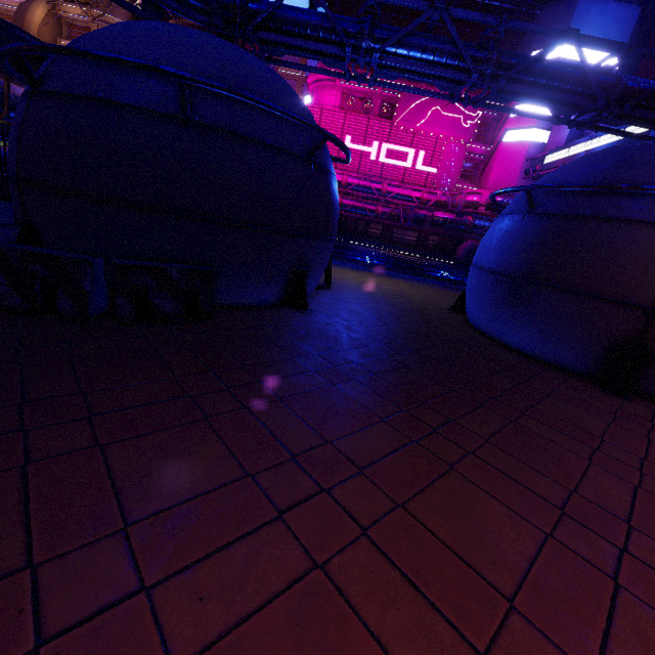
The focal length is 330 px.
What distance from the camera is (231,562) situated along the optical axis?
2000 millimetres

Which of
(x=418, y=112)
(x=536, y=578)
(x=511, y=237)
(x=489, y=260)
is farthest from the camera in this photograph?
(x=418, y=112)

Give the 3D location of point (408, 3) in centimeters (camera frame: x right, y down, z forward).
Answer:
(306, -1217, 1230)

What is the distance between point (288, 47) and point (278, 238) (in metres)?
12.2

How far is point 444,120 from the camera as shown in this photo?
127ft

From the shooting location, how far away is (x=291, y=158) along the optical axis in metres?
6.53

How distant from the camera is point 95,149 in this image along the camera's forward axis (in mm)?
5336

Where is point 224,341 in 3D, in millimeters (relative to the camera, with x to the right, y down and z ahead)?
(-1621, 218, 5160)

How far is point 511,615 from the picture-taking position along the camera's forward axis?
202 centimetres

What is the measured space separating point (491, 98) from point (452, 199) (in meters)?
26.0

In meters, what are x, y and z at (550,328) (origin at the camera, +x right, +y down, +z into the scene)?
(4.93, 0.01, 7.25)

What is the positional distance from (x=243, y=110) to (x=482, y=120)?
45502 millimetres

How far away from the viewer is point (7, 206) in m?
8.49

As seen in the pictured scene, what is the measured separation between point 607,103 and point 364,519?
59.4 ft

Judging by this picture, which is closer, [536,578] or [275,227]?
[536,578]

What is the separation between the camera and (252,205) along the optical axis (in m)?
6.12

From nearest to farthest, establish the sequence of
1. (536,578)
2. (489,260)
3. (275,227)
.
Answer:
1. (536,578)
2. (275,227)
3. (489,260)

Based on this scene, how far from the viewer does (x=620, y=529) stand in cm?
291

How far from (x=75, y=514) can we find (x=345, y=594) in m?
1.77

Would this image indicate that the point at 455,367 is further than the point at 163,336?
Yes

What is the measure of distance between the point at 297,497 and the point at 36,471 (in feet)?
6.16

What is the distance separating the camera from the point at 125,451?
2658 millimetres

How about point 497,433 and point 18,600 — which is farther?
point 497,433
